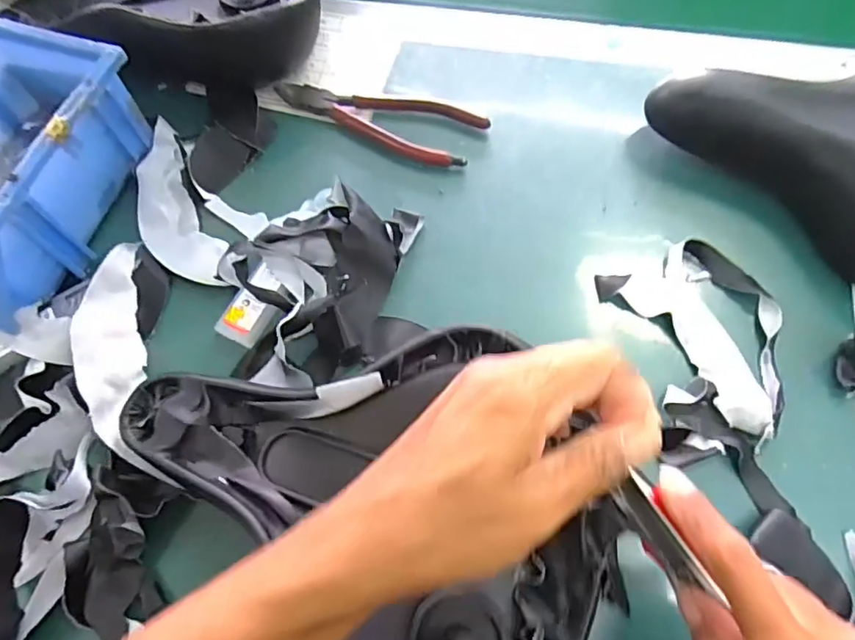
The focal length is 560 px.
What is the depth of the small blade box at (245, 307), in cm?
34.5
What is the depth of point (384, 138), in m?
0.408
